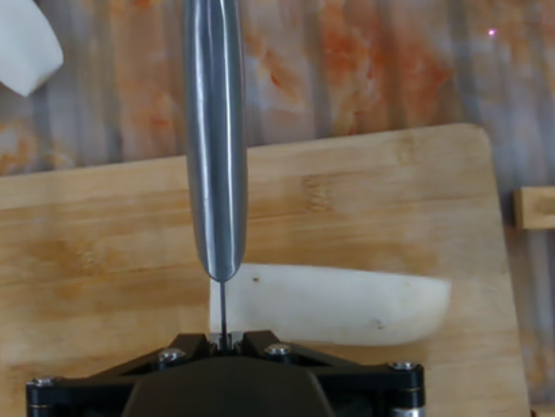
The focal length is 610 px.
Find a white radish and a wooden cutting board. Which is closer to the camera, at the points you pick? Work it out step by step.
White radish: at (329, 306), depth ≈ 29.7 cm
Wooden cutting board: at (42, 279), depth ≈ 33.2 cm
Compare the depths: 29.7 < 33.2
Answer: white radish
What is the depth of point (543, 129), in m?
0.338
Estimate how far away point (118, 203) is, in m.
0.333
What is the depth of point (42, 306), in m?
0.330
